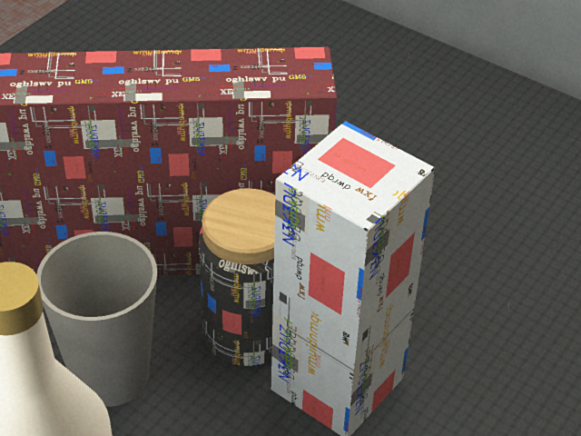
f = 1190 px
Find the distance between the jar at <238, 275> and the camera.
=> 81.1 cm.
How far off is the box at <346, 274> from whoever took this picture?
=> 73.1 cm.
How much farther into the scene does the surface at <30, 249> lie than the surface at <369, 159>?
=> 18.2 cm.
How far is it from the surface at <87, 203> over to the surface at <368, 346>?
=> 24.7 cm.
Is the cup at <97, 291> more than 40 cm from where the picture was taken? Write 1 for yes and 0 for no.
=> 1
Could you check which is nearer to the camera, the surface at <332, 219> or the surface at <111, 394>?
=> The surface at <332, 219>.
How far is the surface at <368, 346> from me, looking through this camera?
=> 78.7 cm.
